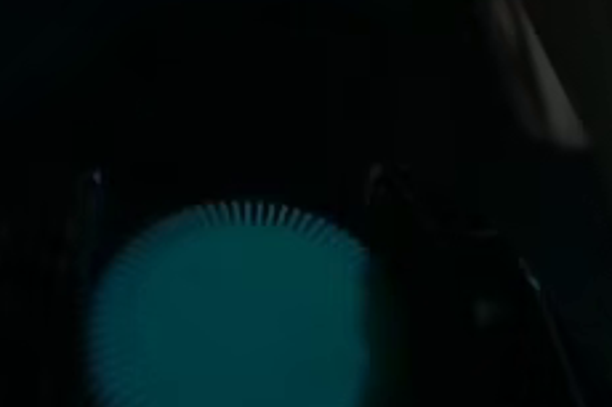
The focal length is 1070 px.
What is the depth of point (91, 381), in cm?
8.8
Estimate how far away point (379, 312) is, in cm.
9.1
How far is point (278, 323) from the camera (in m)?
0.09
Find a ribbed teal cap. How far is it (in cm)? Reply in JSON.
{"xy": [238, 323], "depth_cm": 9.1}
